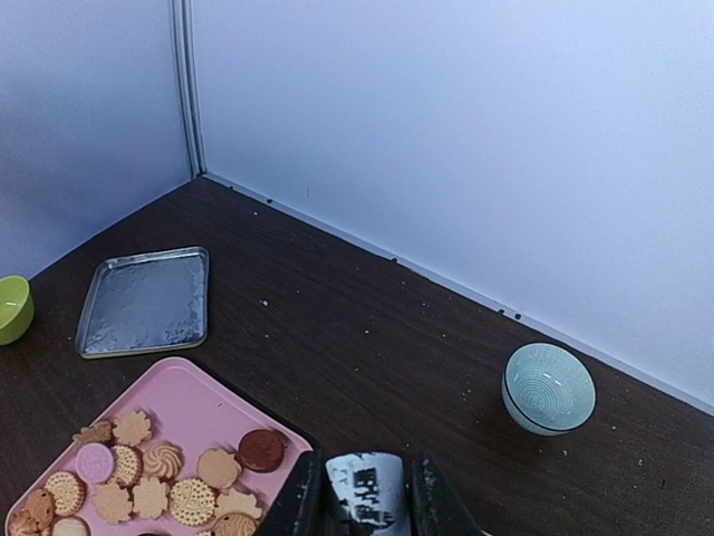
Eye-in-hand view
Horizontally, does moving the gripper right lead toward the tray near x=195, y=413? Answer in JSON.
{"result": false}
To get the pale blue-green bowl near x=548, y=388 over to the cookies near x=192, y=503, would it have to go right or left in the image? Answer in JSON.
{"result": "left"}
Does a forward move of 30 centimetres take the gripper's fingertips past the pale blue-green bowl near x=548, y=388? Answer in JSON.
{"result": true}
Is a 20 centimetres forward movement of the gripper going to undershoot the cookies near x=192, y=503 with the fingertips? Answer in JSON.
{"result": false}
On screen, relative to the tray near x=195, y=413, is the cookies near x=192, y=503 up or down? Answer in JSON.
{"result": "down"}
